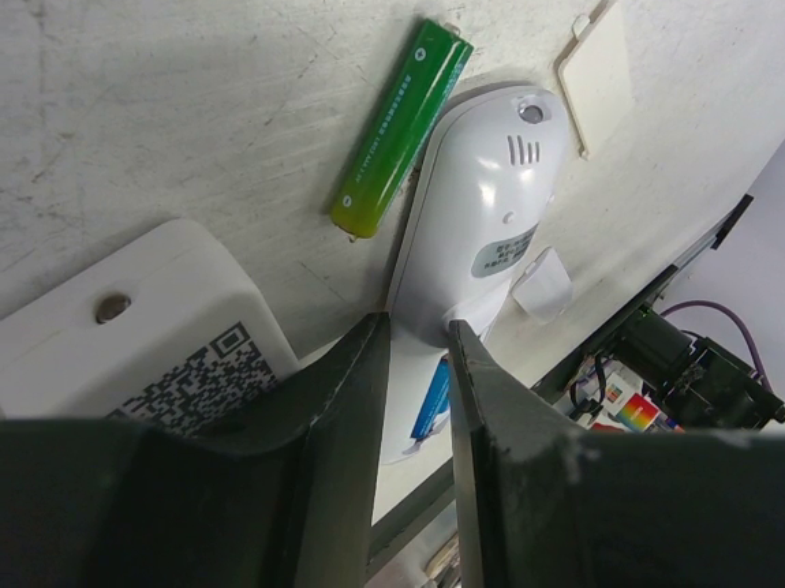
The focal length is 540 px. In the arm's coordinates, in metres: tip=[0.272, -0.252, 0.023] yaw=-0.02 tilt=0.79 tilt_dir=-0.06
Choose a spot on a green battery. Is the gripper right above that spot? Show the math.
Green battery: at (438, 55)
Where the gripper would land: (416, 328)
Error right in the image ≈ 0.011 m
Error up in the image ≈ 0.076 m
Image right, in the arm's axes = (cos(yaw), sin(yaw)) = (cos(-0.02), sin(-0.02)) = (1.000, -0.020)
Image up, in the arm's axes = (-sin(yaw), cos(yaw)) = (0.020, 1.000)
Move = error right × image right + error up × image up = 0.011 × (1.000, -0.020) + 0.076 × (0.020, 1.000) = (0.013, 0.076) m
Goal = tip + move = (0.272, -0.252) + (0.013, 0.076) = (0.285, -0.176) m
Length of the move = √(0.013² + 0.076²) = 0.077 m
Lined up (within 0.02 m)? 0.077 ≥ 0.02, so no
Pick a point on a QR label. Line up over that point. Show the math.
QR label: at (225, 373)
Where the gripper would land: (416, 328)
Error right in the image ≈ -0.047 m
Error up in the image ≈ 0.051 m, after correcting for the viewing angle (in raw pixels, the point is below the landing spot)
Image right, in the arm's axes = (cos(yaw), sin(yaw)) = (cos(-0.02), sin(-0.02)) = (1.000, -0.020)
Image up, in the arm's axes = (-sin(yaw), cos(yaw)) = (0.020, 1.000)
Move = error right × image right + error up × image up = -0.047 × (1.000, -0.020) + 0.051 × (0.020, 1.000) = (-0.046, 0.052) m
Goal = tip + move = (0.272, -0.252) + (-0.046, 0.052) = (0.226, -0.200) m
Length of the move = √((-0.046)² + 0.052²) = 0.069 m
Lined up already (within 0.02 m)? 0.069 ≥ 0.02, so no
